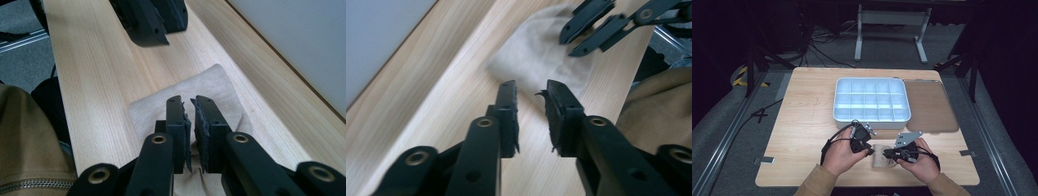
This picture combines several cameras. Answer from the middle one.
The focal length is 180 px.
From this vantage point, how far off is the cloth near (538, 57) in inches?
4.8 inches
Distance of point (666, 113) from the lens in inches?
9.2 inches
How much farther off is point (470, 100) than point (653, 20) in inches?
2.4 inches
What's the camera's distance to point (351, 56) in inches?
4.5 inches
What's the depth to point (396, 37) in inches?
5.7 inches
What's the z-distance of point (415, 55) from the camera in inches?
6.4 inches
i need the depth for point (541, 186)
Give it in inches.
6.5 inches
